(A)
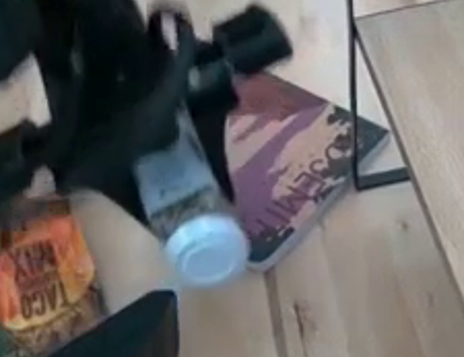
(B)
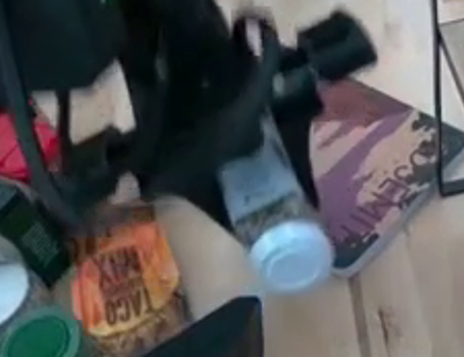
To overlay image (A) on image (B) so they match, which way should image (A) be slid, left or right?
Right.
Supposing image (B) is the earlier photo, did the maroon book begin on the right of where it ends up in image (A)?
Yes.
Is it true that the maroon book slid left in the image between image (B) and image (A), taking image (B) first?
Yes.
